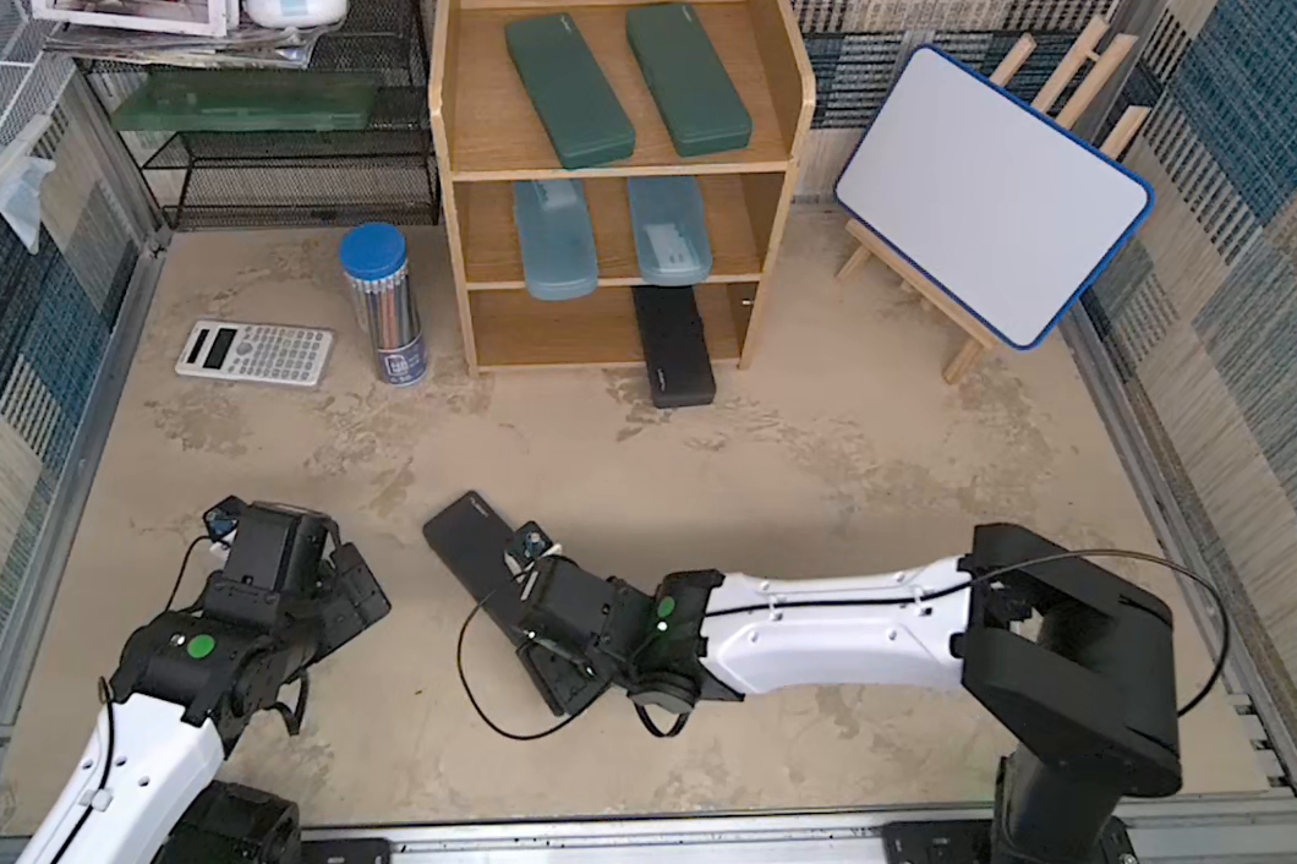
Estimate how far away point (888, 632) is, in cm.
50.6
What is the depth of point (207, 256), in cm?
121.1
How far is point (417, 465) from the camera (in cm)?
100.5
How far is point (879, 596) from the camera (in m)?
0.528
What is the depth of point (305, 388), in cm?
106.0
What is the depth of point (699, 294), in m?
1.117
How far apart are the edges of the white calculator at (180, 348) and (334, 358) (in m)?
0.181
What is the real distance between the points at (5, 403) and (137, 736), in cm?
56.7
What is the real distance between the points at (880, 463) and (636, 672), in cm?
47.3
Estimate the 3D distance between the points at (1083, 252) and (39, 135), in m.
0.985
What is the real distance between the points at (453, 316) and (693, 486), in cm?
31.3
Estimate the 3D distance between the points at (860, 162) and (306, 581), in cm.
79.2
